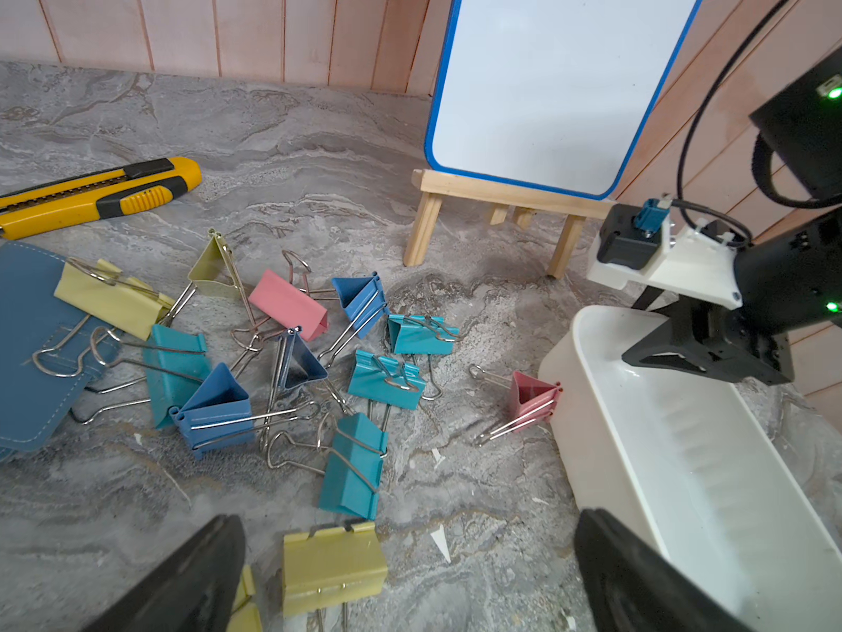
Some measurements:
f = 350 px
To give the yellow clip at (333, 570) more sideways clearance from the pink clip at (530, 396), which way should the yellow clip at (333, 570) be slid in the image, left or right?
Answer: left
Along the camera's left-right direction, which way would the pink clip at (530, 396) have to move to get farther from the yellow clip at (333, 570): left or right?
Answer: right
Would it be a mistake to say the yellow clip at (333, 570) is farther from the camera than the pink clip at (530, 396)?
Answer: yes
